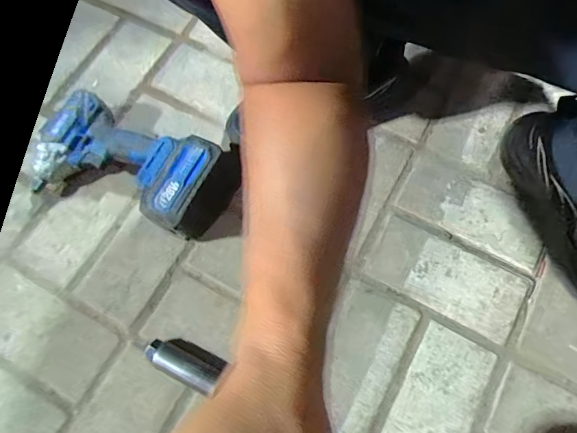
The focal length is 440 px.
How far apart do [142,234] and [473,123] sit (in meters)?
0.48

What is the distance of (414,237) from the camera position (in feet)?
1.82

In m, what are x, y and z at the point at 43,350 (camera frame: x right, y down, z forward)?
(-0.286, 0.156, 0.510)

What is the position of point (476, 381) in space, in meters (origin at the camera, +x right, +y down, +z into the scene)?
(0.215, 0.189, 0.500)

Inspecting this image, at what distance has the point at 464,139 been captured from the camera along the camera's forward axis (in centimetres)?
60.2

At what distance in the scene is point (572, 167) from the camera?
439 millimetres

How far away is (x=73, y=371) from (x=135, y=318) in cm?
8.6

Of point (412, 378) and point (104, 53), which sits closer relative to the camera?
point (412, 378)

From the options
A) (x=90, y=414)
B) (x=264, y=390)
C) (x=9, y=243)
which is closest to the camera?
(x=264, y=390)

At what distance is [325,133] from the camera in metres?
0.28

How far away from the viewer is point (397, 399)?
0.49 m

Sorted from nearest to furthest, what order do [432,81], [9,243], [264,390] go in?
1. [264,390]
2. [9,243]
3. [432,81]

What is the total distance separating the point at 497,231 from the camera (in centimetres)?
55.6

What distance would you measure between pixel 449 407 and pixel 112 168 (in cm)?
50.3

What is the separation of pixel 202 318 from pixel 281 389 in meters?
0.36

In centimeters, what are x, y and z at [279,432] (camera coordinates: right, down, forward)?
(-0.3, 8.4, 16.9)

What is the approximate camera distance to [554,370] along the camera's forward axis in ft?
1.65

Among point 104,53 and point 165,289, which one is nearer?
point 165,289

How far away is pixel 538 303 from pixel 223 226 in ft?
1.32

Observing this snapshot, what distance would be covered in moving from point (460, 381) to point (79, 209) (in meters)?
0.52

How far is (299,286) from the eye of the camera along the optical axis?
0.722 feet

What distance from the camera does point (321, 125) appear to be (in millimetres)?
283

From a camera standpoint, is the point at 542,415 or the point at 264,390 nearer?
the point at 264,390
